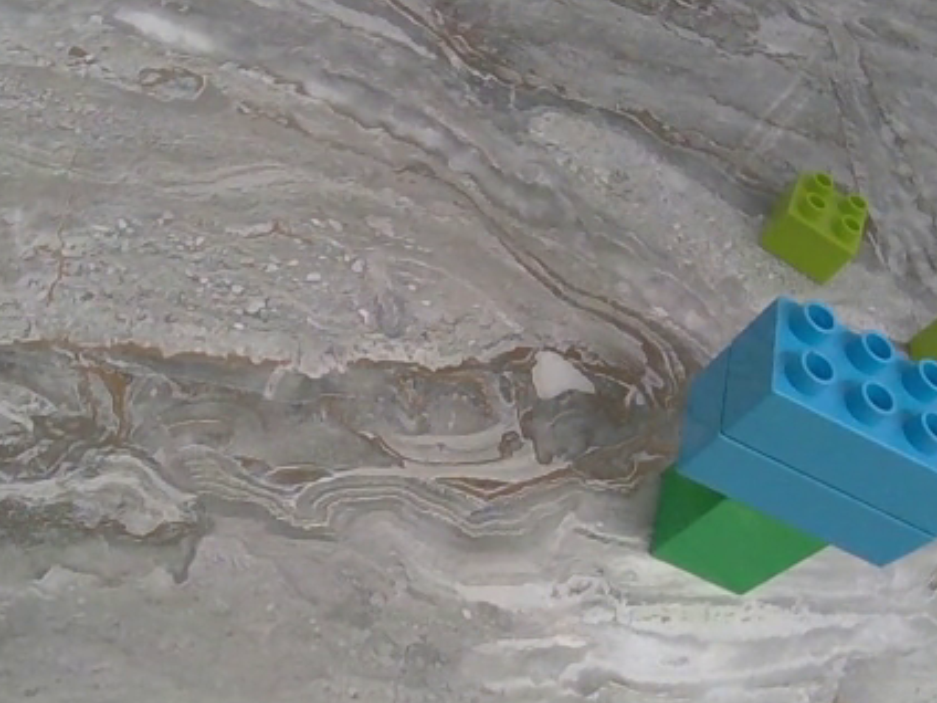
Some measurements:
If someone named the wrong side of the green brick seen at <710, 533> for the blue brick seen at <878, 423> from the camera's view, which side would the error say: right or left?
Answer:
left
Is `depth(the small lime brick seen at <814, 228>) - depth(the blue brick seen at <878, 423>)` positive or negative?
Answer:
positive
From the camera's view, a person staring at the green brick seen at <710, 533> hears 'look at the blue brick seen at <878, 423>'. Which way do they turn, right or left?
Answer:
right
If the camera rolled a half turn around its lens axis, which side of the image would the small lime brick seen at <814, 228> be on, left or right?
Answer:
left
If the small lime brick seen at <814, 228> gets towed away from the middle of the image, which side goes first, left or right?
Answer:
right
